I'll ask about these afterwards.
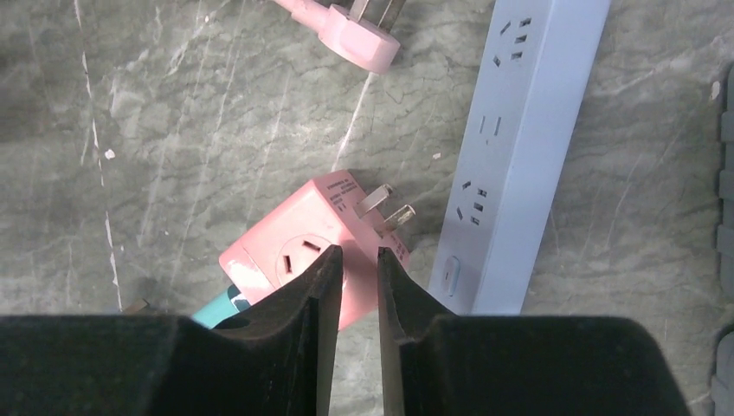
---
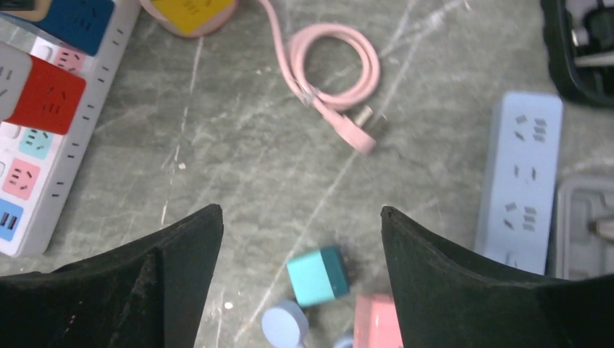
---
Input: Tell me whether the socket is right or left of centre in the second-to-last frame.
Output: right
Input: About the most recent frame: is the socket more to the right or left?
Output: left
